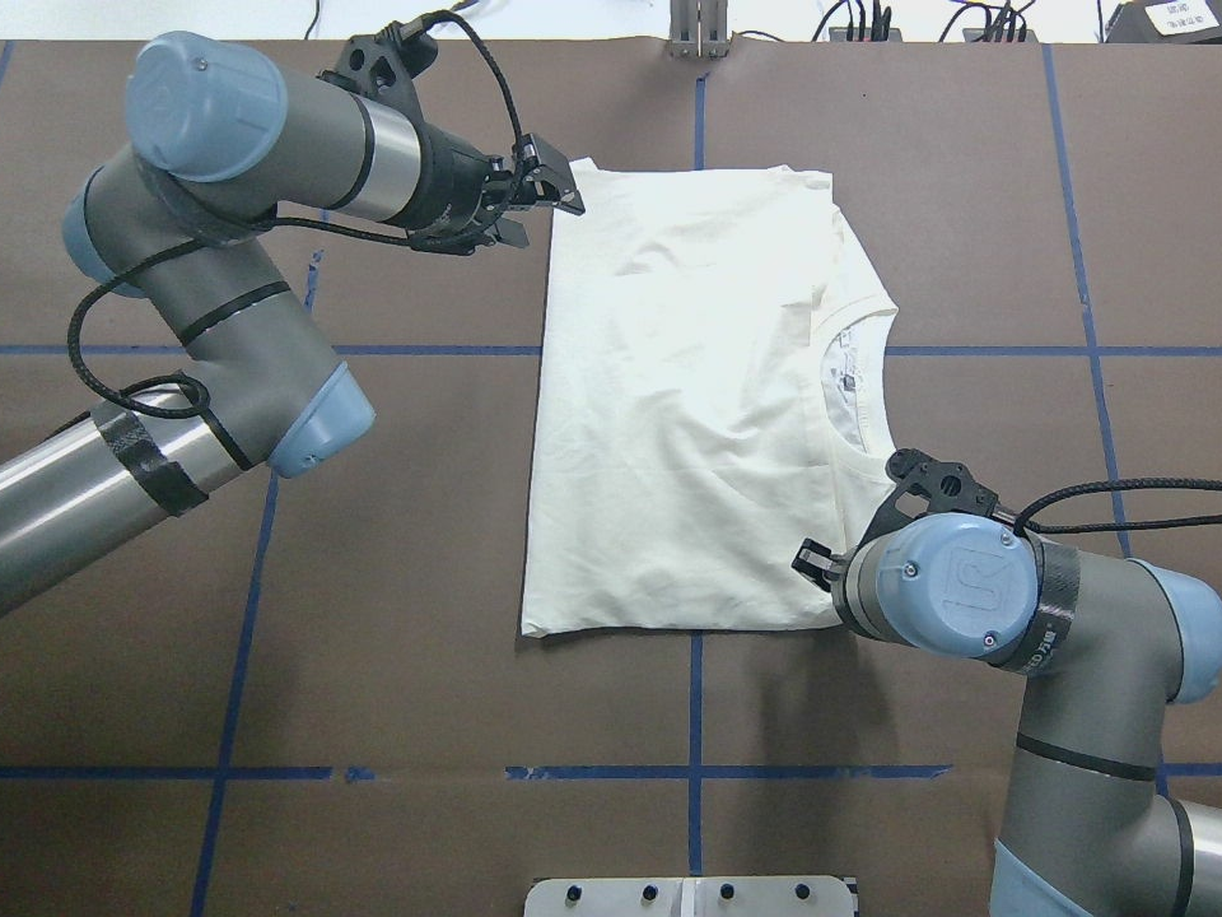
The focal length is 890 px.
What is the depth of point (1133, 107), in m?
1.014
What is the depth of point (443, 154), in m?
0.609
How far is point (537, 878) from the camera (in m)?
0.721
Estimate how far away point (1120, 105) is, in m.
1.017
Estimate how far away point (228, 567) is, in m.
0.818
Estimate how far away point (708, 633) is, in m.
0.794
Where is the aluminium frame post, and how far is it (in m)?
(698, 28), 0.990 m
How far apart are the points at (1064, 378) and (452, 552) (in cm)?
62.0
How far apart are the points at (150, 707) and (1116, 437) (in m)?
0.912
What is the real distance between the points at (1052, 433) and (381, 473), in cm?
65.0
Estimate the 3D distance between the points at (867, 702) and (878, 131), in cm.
61.8
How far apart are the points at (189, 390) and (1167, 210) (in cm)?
94.4
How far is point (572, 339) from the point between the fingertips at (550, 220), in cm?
14.6
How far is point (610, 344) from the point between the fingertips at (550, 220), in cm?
15.0
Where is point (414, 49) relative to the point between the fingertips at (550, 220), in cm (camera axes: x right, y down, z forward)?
-6.5, -7.8, -15.2
